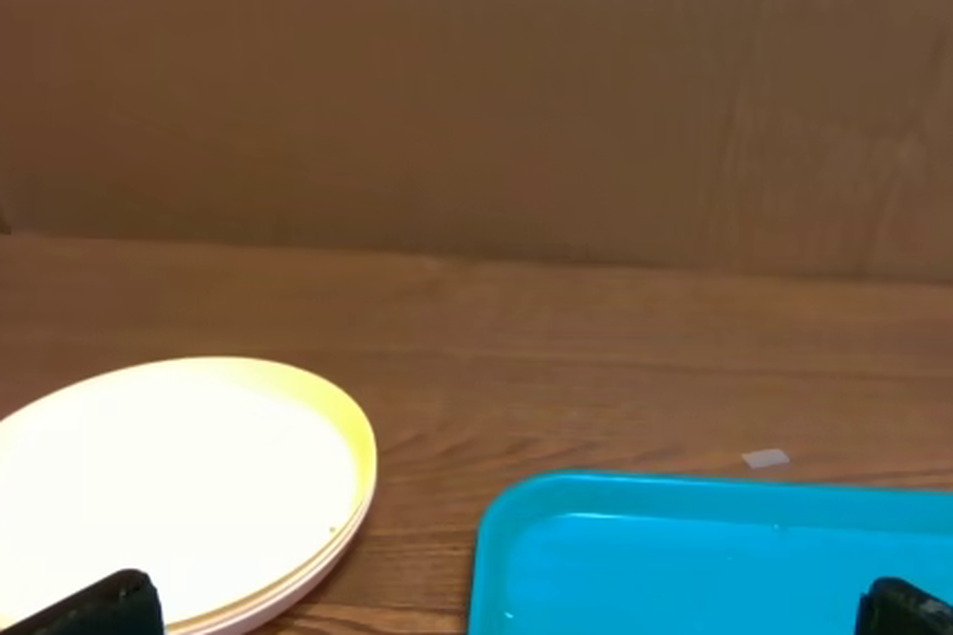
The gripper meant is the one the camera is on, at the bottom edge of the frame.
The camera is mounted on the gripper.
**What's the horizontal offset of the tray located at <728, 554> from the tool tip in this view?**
Something like 0.101 m right.

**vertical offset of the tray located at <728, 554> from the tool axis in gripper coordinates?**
You'd move 0.154 m down.

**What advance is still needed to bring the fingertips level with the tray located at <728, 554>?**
0.185 m ahead.

